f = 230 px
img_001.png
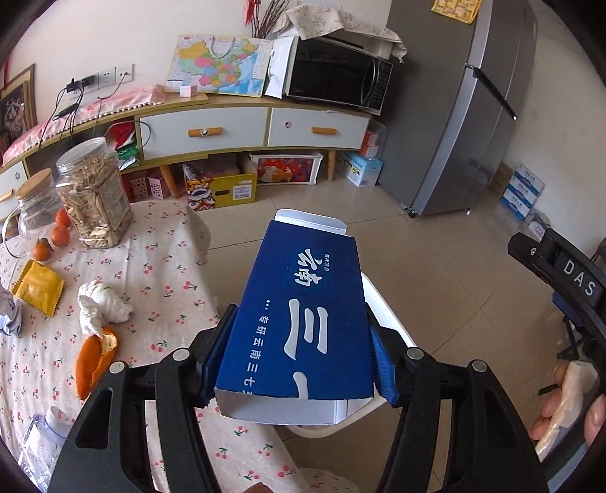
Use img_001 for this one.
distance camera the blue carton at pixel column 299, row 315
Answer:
9.7 cm
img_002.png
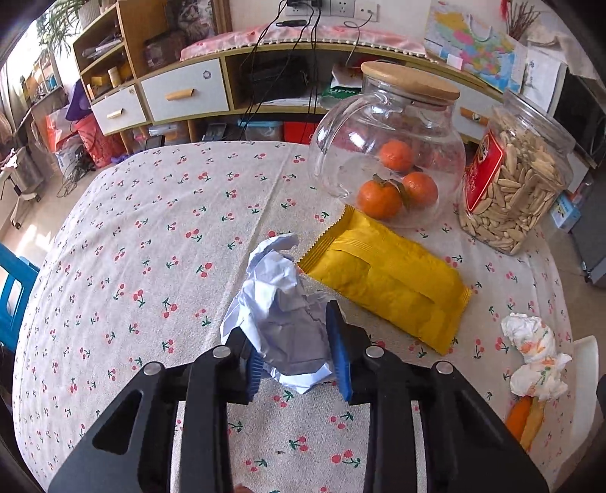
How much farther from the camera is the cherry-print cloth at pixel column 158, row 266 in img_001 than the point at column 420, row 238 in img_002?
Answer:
8.1 cm
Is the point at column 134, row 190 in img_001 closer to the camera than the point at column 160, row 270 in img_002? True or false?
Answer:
false
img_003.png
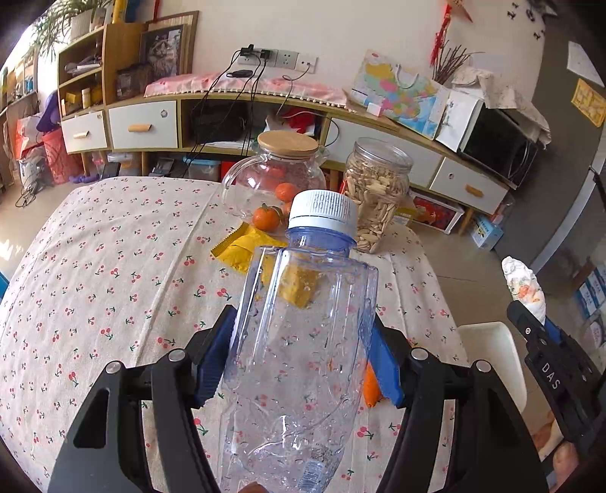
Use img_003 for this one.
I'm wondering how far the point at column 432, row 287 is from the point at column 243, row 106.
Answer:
85.9 cm
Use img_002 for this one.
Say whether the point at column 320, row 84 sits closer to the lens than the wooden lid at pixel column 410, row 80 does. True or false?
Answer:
false
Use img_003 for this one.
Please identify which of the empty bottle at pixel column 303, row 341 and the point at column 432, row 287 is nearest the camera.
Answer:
the empty bottle at pixel column 303, row 341
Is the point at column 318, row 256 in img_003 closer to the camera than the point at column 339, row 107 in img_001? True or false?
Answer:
true
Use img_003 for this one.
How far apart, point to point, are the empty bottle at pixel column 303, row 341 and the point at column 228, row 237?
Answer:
24.2 cm
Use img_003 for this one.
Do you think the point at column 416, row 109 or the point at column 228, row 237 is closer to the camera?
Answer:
the point at column 228, row 237
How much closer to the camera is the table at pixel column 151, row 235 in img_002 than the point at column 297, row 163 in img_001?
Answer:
82.2 cm
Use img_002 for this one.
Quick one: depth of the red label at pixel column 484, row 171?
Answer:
15.3 cm
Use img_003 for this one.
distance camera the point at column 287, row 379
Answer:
7.8 cm
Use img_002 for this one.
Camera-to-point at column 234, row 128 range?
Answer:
74.7 cm
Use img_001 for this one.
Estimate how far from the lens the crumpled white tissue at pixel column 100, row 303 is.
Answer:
18.8 cm
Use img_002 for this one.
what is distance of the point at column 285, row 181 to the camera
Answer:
23.3 cm
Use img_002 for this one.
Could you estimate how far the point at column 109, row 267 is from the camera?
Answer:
18.5 cm
